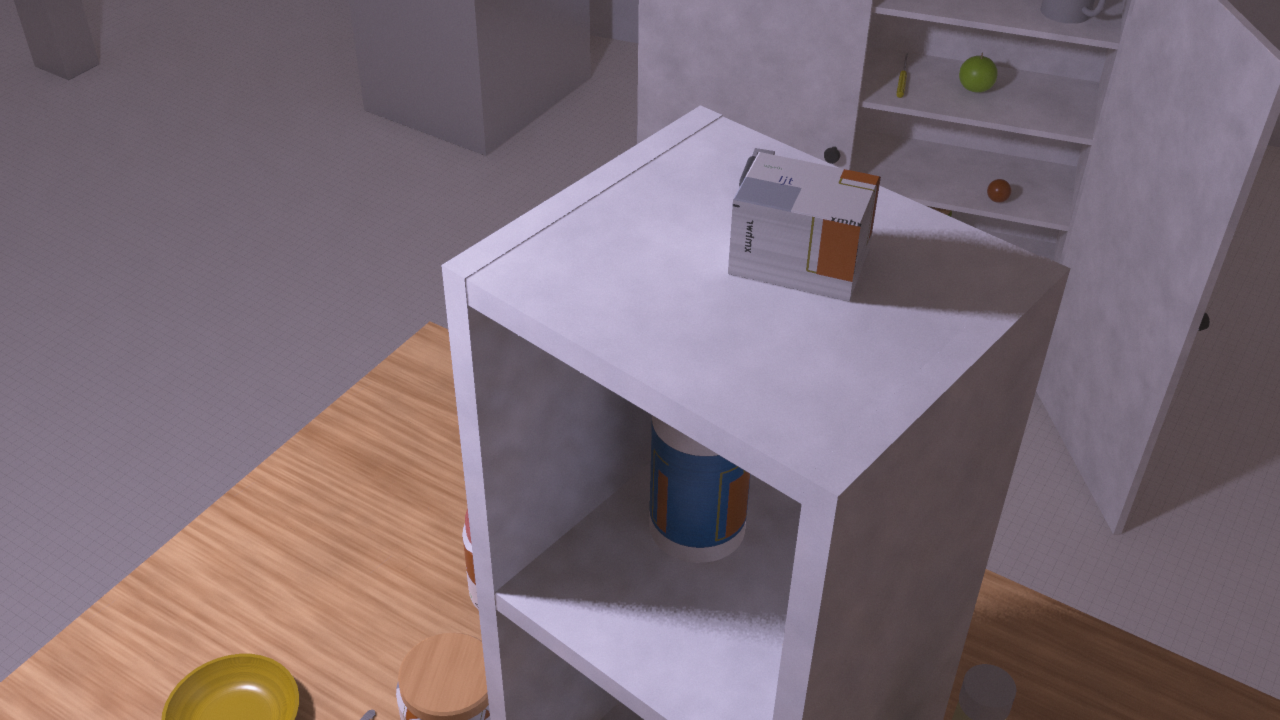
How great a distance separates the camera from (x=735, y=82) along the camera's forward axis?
2216 millimetres

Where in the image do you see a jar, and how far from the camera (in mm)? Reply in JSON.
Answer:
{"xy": [444, 680], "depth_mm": 1003}

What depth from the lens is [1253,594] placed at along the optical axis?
2.074 m

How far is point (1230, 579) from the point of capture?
2096 mm

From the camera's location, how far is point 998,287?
689 mm

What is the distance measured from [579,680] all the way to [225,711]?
1.015 ft

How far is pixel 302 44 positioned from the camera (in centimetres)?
335.9

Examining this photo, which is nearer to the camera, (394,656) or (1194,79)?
(394,656)

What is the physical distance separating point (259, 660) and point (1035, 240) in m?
1.773

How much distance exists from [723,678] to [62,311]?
2114mm

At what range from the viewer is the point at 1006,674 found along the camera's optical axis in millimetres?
779

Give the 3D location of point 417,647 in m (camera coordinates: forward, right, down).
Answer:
(1.025, -0.171, 0.221)

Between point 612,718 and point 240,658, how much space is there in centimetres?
31.7

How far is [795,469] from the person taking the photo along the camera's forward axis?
0.589 metres

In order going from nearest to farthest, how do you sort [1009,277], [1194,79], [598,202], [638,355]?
[638,355] → [1009,277] → [598,202] → [1194,79]

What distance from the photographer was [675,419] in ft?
2.062

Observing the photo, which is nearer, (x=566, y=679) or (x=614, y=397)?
(x=614, y=397)

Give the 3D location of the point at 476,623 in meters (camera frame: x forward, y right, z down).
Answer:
(1.174, -0.144, 0.232)
